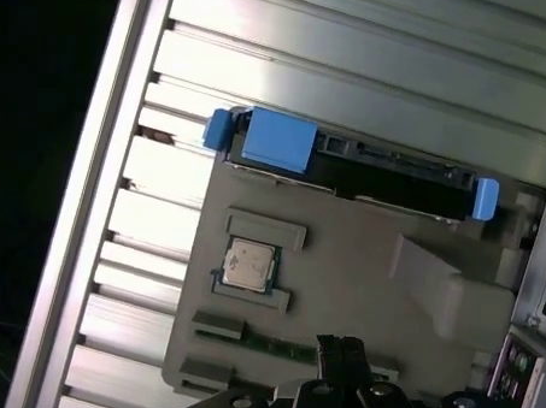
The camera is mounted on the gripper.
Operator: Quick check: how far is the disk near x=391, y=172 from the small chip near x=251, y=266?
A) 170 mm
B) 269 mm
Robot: A
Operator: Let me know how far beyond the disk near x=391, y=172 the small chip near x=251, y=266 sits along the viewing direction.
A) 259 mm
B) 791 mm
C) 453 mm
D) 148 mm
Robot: D
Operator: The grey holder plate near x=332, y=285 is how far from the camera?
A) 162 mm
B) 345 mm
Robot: B
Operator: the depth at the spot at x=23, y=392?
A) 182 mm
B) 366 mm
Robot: B
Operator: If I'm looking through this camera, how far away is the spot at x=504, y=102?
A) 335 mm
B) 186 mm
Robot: A
